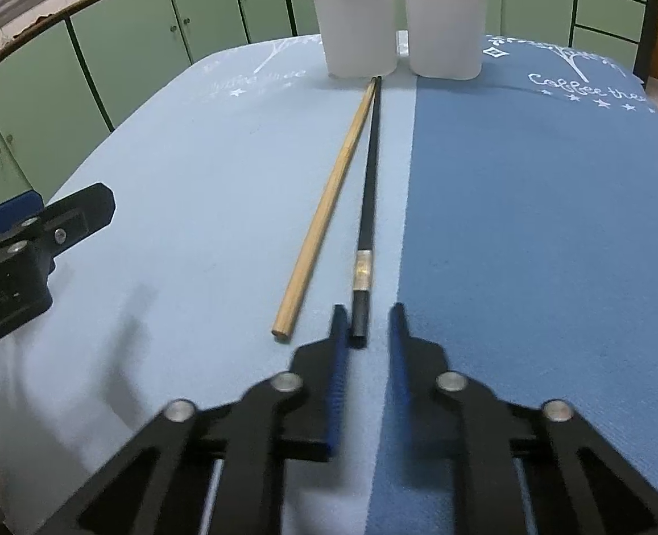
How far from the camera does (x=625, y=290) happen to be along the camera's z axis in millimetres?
112

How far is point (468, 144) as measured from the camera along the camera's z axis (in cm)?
19.0

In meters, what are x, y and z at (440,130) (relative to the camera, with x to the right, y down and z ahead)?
(0.071, -0.087, 0.203)

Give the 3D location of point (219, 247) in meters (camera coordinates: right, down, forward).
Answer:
(-0.056, -0.009, 0.172)

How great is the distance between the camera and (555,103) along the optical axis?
0.208 meters

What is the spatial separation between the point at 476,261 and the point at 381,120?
132mm

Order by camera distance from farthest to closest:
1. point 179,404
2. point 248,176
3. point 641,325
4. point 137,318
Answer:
point 248,176 → point 137,318 → point 641,325 → point 179,404

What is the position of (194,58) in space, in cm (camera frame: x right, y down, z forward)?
(-66.5, -95.1, 134.1)

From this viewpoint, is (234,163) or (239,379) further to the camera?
(234,163)

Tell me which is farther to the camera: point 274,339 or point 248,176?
point 248,176

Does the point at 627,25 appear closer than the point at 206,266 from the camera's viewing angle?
No

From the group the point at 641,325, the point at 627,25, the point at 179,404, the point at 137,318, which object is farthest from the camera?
the point at 627,25

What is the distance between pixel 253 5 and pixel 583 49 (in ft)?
5.844

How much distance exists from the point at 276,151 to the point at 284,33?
83.15 inches

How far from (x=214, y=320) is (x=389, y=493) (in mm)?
98

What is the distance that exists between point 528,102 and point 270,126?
0.199 metres

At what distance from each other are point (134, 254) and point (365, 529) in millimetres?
178

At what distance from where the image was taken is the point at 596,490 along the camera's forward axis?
0.133ft

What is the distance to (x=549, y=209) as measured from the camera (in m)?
0.148

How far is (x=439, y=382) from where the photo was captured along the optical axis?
75mm

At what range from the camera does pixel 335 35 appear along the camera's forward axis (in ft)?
0.818

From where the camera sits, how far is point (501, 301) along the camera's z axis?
4.93 inches

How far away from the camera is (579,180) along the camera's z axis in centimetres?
15.6
